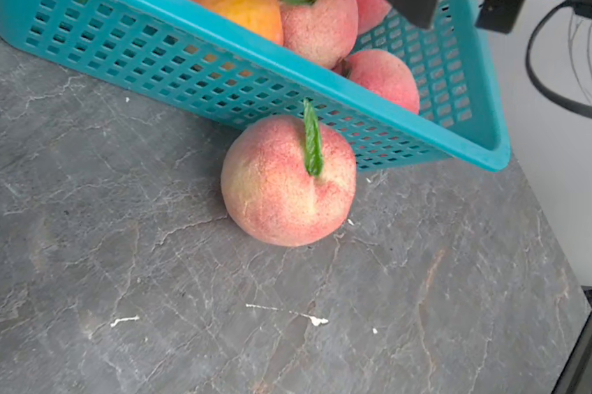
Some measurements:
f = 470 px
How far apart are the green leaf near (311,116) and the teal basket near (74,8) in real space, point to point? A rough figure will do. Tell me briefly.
The distance is about 0.13 metres.
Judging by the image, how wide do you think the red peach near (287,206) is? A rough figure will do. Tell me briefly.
Best guess: 0.08 metres.
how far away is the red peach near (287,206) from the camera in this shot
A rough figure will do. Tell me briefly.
Roughly 0.25 metres.
